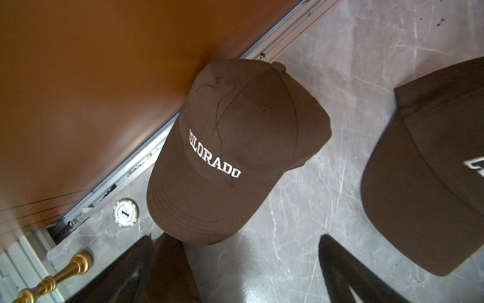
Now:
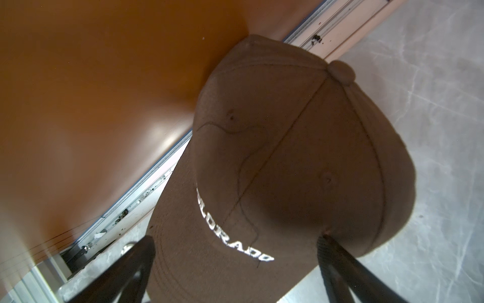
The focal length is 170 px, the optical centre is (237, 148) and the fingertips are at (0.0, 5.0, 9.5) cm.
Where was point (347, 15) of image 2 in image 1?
[279, 42]
